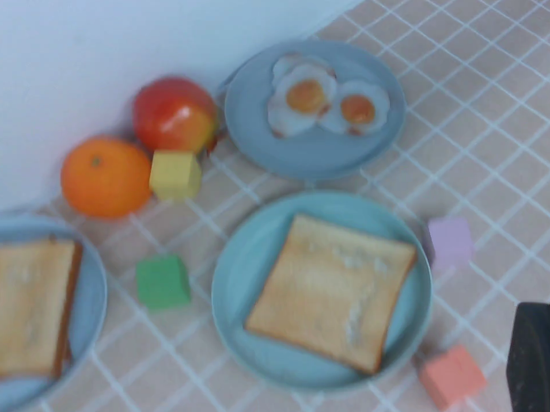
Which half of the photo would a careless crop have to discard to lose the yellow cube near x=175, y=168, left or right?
left
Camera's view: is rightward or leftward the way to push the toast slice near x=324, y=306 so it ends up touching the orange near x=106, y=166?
leftward
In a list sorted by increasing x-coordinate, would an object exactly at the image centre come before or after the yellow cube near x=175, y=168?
after
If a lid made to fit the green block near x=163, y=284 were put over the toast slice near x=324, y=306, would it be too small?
yes
